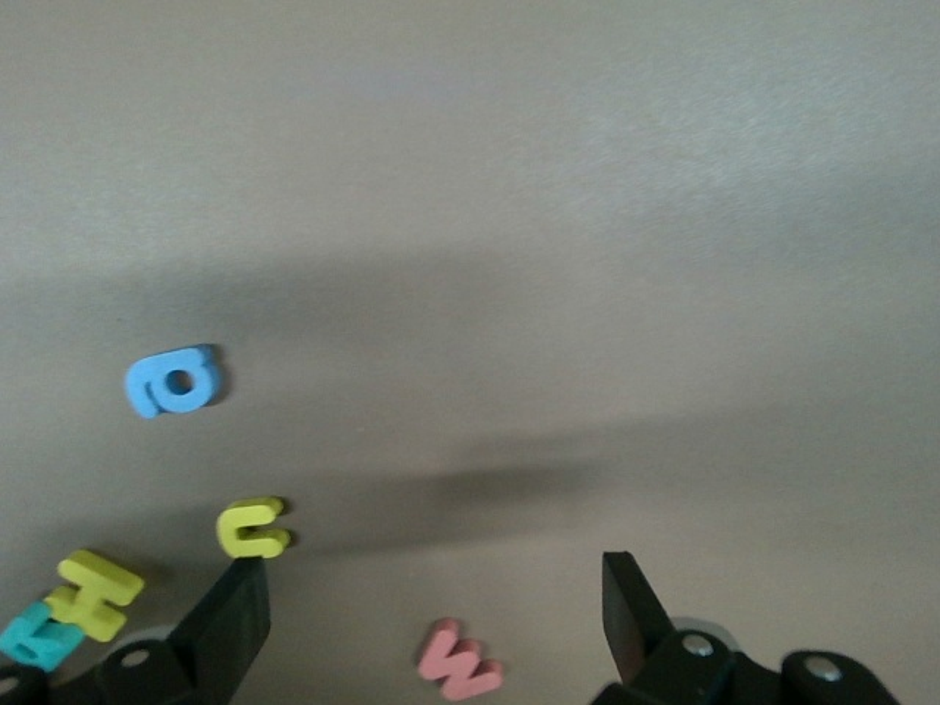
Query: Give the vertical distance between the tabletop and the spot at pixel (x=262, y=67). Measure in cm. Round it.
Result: Roughly 0 cm
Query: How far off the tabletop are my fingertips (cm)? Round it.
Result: Roughly 6 cm
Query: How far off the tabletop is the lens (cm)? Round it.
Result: Roughly 21 cm
